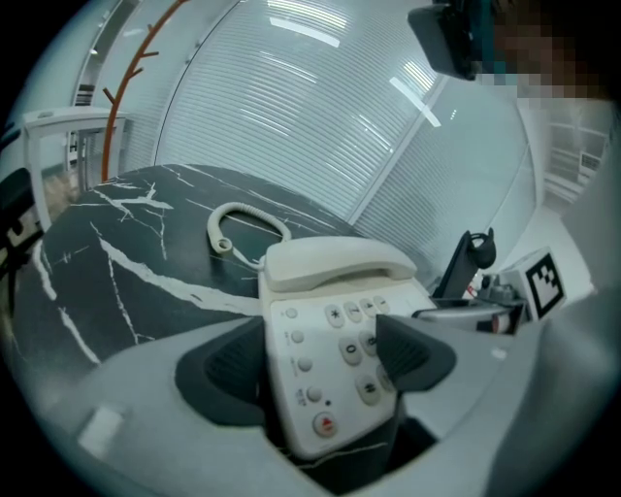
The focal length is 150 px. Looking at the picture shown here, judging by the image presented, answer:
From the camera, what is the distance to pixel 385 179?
625mm

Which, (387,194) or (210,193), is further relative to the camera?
(387,194)

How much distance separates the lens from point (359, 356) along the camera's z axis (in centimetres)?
7.8

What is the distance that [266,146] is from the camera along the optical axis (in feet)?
1.72

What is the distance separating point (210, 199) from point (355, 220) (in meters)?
0.62

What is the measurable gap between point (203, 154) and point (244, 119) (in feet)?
0.78

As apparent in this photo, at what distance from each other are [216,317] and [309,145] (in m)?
0.66

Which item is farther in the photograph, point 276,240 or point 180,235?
point 276,240

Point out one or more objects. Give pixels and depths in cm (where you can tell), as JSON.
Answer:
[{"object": "keypad", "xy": [355, 324], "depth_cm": 9.5}, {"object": "desk telephone", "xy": [330, 292]}, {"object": "black marble-veined table", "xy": [116, 253]}]

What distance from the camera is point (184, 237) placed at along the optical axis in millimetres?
130

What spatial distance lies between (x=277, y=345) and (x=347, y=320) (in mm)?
50

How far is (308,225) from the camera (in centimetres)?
35.4

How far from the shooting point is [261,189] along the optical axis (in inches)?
15.42

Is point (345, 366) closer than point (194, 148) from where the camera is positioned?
Yes

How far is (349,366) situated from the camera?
0.237 ft

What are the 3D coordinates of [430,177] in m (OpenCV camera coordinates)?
(0.622, -0.373, 0.614)

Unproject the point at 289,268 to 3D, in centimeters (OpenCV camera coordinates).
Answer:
(-1.7, 1.6, 10.4)

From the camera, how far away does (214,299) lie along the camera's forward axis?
0.10 metres
